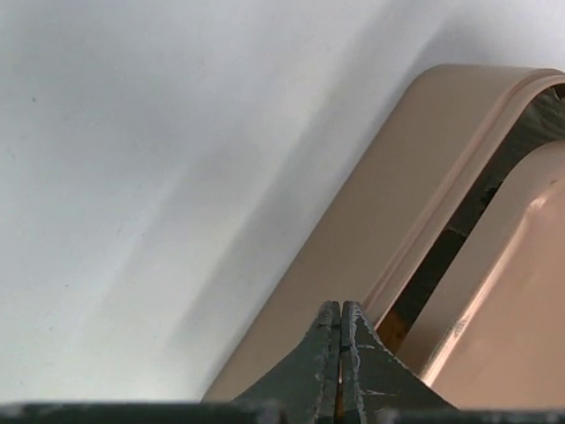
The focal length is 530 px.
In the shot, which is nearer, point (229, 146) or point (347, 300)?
point (347, 300)

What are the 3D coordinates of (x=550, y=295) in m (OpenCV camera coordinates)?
(0.080, 0.025, 0.147)

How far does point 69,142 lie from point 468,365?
13.4cm

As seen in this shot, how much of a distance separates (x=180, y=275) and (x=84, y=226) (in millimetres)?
35

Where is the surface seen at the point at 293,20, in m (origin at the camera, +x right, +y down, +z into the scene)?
(0.004, -0.061, 0.175)

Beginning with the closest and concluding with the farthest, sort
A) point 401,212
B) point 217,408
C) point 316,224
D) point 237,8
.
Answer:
point 217,408 → point 401,212 → point 237,8 → point 316,224

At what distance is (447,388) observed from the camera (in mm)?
143

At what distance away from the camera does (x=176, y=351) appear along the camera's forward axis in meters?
0.193

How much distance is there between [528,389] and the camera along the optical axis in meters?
0.157

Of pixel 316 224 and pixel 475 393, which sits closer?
pixel 475 393

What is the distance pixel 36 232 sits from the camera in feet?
0.550

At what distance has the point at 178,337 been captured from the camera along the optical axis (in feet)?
0.628

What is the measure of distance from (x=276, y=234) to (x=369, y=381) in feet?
0.364

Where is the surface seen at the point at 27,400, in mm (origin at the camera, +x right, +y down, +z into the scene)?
(-84, 63, 180)

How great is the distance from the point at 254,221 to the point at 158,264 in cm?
3.6

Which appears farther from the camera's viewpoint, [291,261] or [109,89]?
[291,261]

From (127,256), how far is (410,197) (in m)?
0.094

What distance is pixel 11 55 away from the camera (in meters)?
0.154

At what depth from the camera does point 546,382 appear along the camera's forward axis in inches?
6.24

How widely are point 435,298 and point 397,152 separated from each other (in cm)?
5.2

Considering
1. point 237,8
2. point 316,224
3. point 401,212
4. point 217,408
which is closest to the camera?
point 217,408

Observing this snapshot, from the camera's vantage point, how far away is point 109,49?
161mm

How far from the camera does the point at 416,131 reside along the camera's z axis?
6.55 inches
